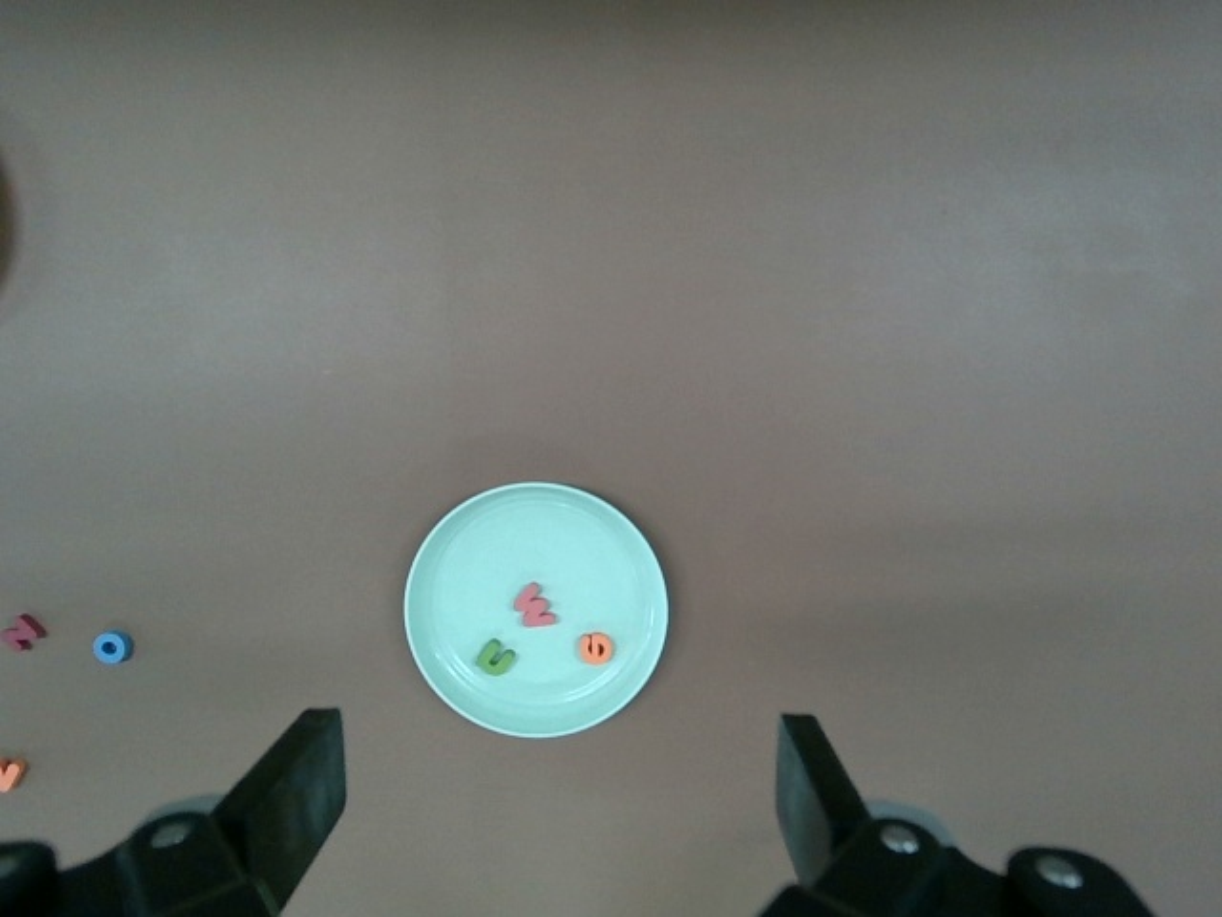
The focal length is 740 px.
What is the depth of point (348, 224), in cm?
54.6
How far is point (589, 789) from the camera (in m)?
0.60
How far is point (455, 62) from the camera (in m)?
0.53
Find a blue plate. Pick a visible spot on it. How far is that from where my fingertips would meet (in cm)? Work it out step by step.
Where the fingertips would meet: pixel (567, 730), depth ≈ 16.4 cm
Blue plate: pixel (516, 535), depth ≈ 56.8 cm
Forward = object depth - fingertip depth = 56.8 - 16.4 = 40.4 cm
Right of the fingertips ≈ -6.5 cm
Down from the fingertips ≈ -0.3 cm
Distance = sqrt(forward^2 + right^2 + down^2) = sqrt(40.4^2 + (-6.5)^2 + (-0.3)^2) = 40.9 cm
